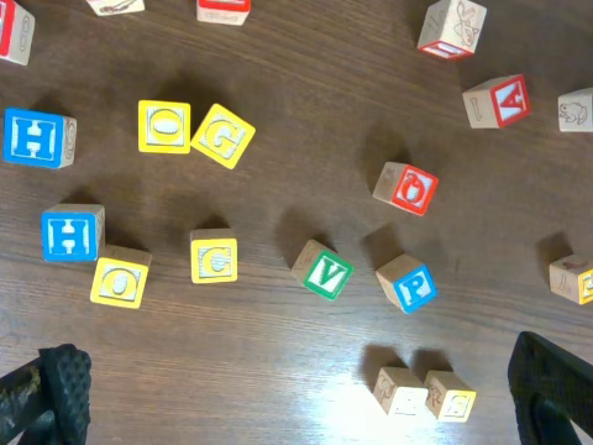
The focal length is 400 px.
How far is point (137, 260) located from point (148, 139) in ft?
0.262

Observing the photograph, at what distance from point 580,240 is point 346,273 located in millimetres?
253

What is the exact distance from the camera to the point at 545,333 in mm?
399

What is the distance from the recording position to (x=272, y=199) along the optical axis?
0.299m

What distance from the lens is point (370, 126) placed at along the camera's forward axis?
1.006ft

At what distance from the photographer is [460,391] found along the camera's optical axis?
34.6 centimetres

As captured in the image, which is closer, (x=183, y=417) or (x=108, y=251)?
(x=108, y=251)

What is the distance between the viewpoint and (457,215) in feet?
1.128

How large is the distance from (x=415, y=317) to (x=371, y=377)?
0.067 meters

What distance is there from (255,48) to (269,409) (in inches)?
11.16

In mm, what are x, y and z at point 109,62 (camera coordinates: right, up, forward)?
(-120, 102, 253)

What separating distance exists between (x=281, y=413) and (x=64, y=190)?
0.244 metres

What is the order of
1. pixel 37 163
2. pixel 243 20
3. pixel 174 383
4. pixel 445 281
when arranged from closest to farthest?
1. pixel 37 163
2. pixel 243 20
3. pixel 174 383
4. pixel 445 281

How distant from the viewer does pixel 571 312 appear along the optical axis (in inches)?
15.82

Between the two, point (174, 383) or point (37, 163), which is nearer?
point (37, 163)

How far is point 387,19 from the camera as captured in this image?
293 mm

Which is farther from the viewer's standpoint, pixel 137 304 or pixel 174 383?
pixel 174 383

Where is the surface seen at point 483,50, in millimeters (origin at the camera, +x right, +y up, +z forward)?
(148, 136, 318)

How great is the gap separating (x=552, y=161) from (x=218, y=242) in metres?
0.301

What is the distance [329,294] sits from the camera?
293 millimetres

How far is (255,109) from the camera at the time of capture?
0.282m

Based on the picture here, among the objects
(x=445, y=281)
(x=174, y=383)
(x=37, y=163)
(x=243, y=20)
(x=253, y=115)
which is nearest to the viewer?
(x=37, y=163)

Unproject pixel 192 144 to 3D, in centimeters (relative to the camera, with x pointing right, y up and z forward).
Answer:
(-6.5, 4.9, 24.7)
